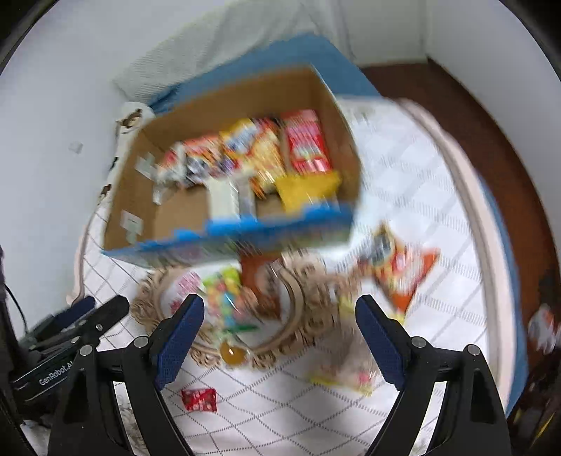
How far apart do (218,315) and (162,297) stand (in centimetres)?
10.9

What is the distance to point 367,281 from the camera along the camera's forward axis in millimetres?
250

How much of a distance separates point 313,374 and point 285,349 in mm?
53

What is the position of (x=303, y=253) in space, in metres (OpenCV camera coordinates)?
(0.029, 0.020, 0.277)

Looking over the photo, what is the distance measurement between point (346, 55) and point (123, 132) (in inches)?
65.64

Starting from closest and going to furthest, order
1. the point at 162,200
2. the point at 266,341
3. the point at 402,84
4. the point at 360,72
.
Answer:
the point at 266,341
the point at 162,200
the point at 360,72
the point at 402,84

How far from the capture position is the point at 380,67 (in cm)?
120.5

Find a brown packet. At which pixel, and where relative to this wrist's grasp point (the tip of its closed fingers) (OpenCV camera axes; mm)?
(261,280), offset (-26, 21, 154)

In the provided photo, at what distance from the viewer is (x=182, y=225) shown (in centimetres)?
32.7

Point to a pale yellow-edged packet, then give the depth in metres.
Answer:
[346,375], 0.233 metres

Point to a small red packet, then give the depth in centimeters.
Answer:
(199,400), 27.7 centimeters

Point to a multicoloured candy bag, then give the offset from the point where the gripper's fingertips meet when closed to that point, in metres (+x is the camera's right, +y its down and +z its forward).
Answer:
[228,298], offset (-0.074, 0.049, 0.159)

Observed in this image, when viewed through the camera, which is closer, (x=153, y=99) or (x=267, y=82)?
(x=267, y=82)

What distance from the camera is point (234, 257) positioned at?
29.0 centimetres

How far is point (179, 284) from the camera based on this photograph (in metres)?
0.309

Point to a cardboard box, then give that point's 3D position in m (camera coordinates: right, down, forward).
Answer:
(182, 214), at (-0.161, -0.038, 0.333)

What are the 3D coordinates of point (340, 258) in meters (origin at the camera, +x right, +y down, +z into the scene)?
(0.075, 0.027, 0.264)

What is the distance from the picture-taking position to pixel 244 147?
0.301 m

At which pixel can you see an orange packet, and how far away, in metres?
(403,274), 0.213 metres

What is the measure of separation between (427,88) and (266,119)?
1.606 meters

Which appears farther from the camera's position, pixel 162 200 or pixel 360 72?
pixel 360 72

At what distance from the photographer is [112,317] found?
11.1cm

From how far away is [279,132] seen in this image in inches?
12.27
